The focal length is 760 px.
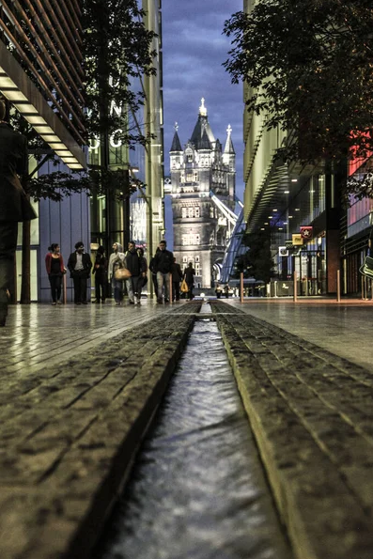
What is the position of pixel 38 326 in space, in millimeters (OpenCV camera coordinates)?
(-1726, 546, 8892)

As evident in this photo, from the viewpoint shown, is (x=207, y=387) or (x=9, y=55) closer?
(x=207, y=387)

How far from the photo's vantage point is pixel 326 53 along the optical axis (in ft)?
48.8

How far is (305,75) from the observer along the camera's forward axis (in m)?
13.8

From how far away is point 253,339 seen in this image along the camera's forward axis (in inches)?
211

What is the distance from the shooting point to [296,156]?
16.6 metres

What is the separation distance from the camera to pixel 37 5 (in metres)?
11.7

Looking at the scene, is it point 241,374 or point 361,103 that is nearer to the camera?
point 241,374

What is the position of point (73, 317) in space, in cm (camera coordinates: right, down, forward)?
(-178, 59, 1206)

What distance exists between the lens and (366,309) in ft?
51.9

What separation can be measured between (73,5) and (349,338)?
474 inches

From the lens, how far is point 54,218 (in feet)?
106

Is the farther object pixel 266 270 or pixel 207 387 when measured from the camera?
pixel 266 270

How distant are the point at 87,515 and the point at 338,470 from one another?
1.79 feet

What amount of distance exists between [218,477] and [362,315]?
10.9 meters

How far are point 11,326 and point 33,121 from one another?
402 cm

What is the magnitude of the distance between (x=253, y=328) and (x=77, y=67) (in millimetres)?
11078

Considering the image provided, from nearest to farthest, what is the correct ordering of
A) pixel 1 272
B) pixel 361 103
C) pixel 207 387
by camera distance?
pixel 207 387 < pixel 1 272 < pixel 361 103

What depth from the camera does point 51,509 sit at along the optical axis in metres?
1.35

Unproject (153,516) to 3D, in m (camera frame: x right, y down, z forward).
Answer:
(-0.07, 0.52, 1.68)

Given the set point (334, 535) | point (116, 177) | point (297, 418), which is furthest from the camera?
point (116, 177)

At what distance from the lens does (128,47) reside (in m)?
21.2

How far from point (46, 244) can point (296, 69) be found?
1939 cm
